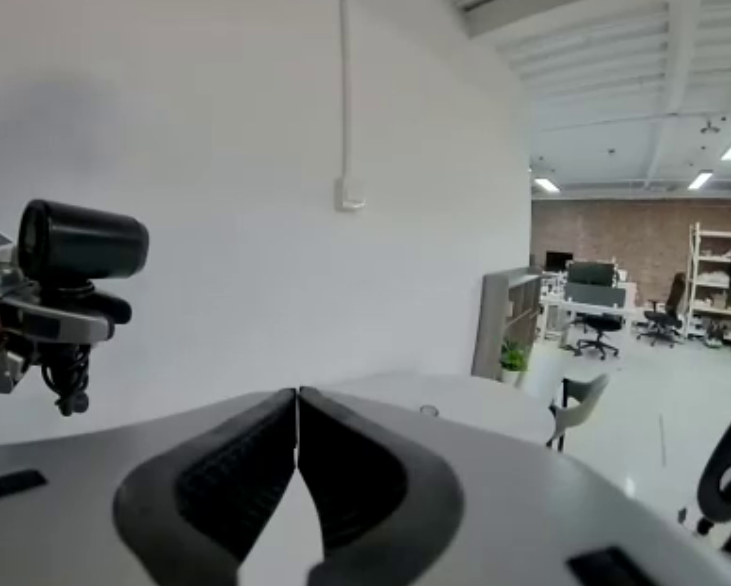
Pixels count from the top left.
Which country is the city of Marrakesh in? Morocco
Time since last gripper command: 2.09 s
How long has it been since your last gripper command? It has been 2.09 seconds since my last gripper command.
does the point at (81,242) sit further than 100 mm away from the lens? yes
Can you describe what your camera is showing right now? My black gripper fingers are in front of a grey surface and a white wall, with a black cylindrical device on the left and an open office with desks, chairs and shelves on the right.
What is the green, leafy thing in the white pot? It's a potted plant.
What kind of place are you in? I'm in an office-like room with white walls and a pale, shiny floor.
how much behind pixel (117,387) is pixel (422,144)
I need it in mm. 512
